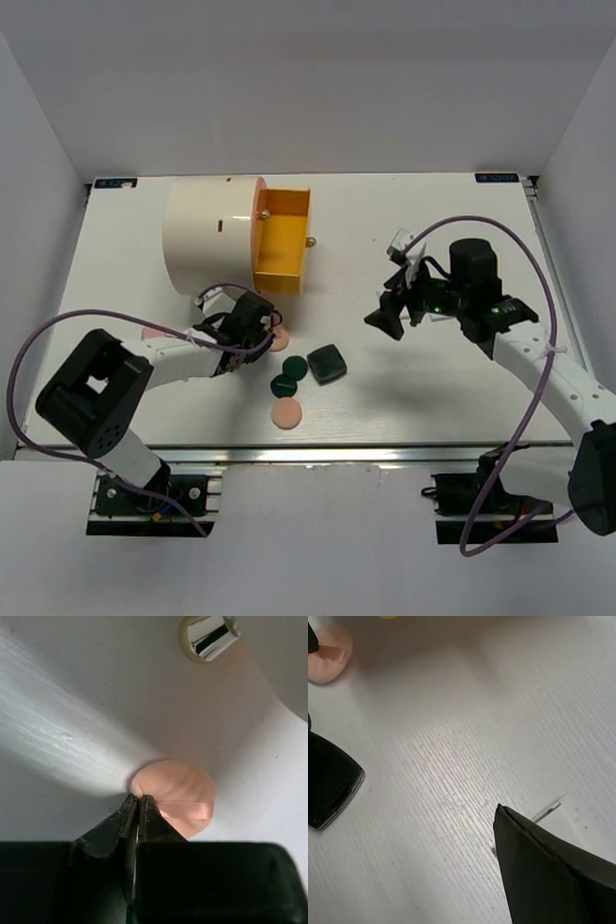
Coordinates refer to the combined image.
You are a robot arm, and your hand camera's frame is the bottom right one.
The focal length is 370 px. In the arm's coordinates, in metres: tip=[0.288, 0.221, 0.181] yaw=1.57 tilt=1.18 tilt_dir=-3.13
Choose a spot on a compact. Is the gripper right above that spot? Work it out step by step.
Compact: pixel (313, 779)
Where the gripper would land: (404, 851)
Error right in the picture ≈ -0.075 m
Error up in the picture ≈ 0.056 m
Picture right, in the arm's axes = (cos(yaw), sin(yaw)) = (cos(1.57), sin(1.57)) = (0.001, 1.000)
Picture up, in the arm's axes = (-sin(yaw), cos(yaw)) = (-1.000, 0.001)
Move = error right · picture right + error up · picture up = -0.075 · (0.001, 1.000) + 0.056 · (-1.000, 0.001) = (-0.056, -0.075) m
New position = tip + move = (0.288, 0.221) + (-0.056, -0.075) = (0.232, 0.146) m
Distance to move = √((-0.056)² + (-0.075)²) = 0.094 m
Lined up (within 0.02 m)? 0.094 ≥ 0.02, so no
